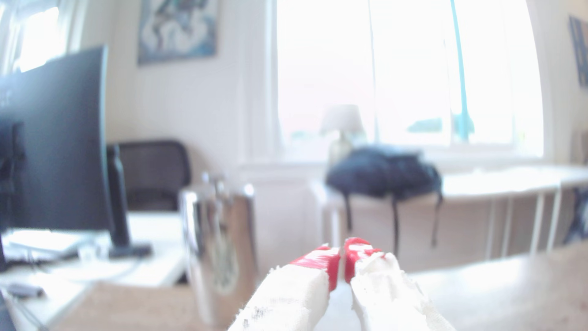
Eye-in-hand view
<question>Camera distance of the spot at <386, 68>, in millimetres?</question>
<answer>1567mm</answer>
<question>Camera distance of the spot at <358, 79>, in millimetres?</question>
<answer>1562mm</answer>
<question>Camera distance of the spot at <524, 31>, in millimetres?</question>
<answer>1528mm</answer>
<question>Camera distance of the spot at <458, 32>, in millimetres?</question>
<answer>1547mm</answer>
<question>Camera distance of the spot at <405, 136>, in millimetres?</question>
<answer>1634mm</answer>
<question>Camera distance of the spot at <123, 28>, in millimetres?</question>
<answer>1355mm</answer>
